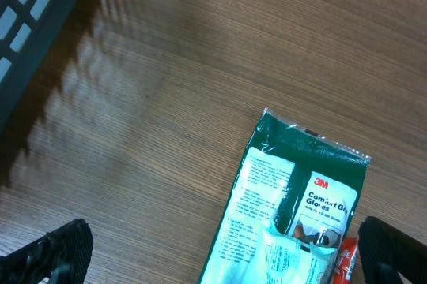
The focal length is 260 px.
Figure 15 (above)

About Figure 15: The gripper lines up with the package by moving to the right.
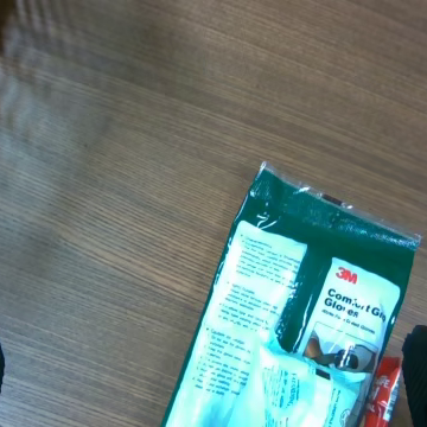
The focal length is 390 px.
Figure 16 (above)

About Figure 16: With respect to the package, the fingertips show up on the left side of the frame.
